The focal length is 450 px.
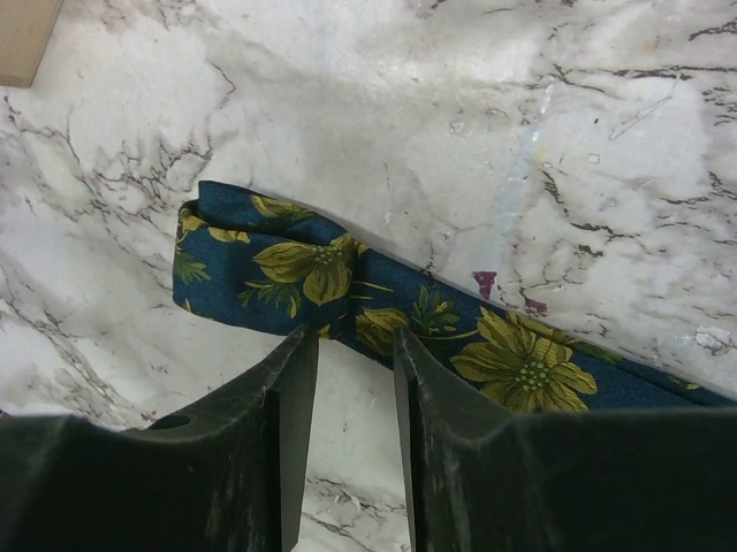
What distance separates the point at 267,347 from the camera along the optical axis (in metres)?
0.192

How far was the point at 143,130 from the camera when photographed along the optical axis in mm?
197

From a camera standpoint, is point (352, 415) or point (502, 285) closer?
point (502, 285)

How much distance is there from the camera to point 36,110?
22.8cm

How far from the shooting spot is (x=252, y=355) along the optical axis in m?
0.197

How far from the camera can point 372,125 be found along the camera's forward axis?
149 mm

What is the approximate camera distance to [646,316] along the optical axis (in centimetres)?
12.5

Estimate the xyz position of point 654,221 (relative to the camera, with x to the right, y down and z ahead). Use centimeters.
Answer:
(7.5, -1.5, 11.9)

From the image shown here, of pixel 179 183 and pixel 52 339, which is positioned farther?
pixel 52 339

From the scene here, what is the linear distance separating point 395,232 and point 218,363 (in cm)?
11.1

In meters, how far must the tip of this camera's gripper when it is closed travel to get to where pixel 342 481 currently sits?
0.078

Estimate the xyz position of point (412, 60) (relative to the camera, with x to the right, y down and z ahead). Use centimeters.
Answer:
(1.3, -6.8, 13.8)

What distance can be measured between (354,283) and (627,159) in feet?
0.285

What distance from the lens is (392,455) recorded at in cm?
17.6

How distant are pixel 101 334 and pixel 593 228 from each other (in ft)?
0.807

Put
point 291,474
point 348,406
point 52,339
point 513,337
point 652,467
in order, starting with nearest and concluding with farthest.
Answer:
point 652,467, point 291,474, point 513,337, point 348,406, point 52,339

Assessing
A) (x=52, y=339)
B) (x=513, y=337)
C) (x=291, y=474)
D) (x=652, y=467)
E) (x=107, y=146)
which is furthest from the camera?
(x=52, y=339)

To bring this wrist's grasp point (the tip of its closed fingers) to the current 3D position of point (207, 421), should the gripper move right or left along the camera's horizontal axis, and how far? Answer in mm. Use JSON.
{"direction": "left", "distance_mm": 21}

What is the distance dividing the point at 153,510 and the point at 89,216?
8.79 inches

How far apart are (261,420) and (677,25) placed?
13.1cm

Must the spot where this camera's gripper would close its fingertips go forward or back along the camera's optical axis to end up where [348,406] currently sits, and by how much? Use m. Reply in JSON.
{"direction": "forward", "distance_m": 0.030}

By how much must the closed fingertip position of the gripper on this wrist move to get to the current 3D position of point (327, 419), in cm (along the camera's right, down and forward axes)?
(-1.3, 3.8, 3.7)

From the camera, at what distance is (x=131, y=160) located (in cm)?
20.4

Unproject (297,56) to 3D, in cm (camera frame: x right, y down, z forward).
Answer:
(-2.6, -7.7, 15.6)

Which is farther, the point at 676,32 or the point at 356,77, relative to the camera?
the point at 356,77

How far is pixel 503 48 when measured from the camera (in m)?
0.126

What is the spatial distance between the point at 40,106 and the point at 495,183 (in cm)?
23.1
